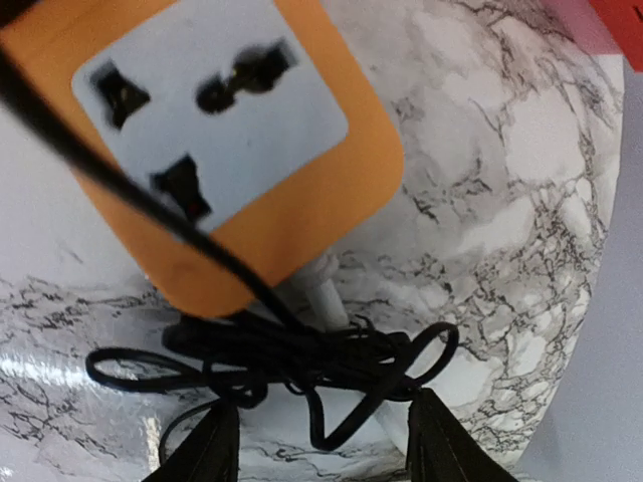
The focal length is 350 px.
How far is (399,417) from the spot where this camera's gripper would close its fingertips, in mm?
42

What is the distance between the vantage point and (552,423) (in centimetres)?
16.4

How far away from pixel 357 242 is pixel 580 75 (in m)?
0.133

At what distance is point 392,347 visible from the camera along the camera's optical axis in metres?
0.086

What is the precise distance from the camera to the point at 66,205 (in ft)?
0.229

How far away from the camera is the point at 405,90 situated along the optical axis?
8.9 cm

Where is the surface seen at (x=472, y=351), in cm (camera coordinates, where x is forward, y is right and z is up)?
(12.0, 6.2, -4.4)

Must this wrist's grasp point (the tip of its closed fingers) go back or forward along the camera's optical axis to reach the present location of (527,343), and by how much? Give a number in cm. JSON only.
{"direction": "forward", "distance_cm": 3.9}

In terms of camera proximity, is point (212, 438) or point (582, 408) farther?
point (582, 408)

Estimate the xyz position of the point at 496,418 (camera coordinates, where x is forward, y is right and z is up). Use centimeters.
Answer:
(14.0, 9.1, -8.9)

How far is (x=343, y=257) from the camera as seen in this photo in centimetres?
9.4

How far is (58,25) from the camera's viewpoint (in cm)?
3.7

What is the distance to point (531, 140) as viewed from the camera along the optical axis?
0.355 feet

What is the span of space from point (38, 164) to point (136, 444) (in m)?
0.088

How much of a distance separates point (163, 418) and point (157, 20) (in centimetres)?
10.1

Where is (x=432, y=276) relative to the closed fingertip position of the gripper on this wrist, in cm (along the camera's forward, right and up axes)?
(1.2, 3.7, 4.0)

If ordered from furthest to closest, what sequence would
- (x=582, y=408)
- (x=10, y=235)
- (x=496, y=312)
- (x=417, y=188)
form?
(x=582, y=408), (x=496, y=312), (x=417, y=188), (x=10, y=235)

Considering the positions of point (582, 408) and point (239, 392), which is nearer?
point (239, 392)

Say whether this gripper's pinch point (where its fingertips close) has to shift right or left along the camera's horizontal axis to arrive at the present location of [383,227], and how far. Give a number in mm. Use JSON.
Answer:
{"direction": "right", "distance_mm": 19}

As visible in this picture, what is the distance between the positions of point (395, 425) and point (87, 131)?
13.2 cm

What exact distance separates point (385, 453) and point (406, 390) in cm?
5.5

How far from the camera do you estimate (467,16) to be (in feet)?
0.296

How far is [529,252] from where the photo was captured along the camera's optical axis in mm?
119

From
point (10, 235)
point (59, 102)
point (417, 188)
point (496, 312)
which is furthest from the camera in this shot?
point (496, 312)

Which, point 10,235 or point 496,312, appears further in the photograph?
point 496,312

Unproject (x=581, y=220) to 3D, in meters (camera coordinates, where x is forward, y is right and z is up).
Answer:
(0.128, 0.125, 0.008)

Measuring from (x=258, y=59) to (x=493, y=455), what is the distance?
0.696 ft
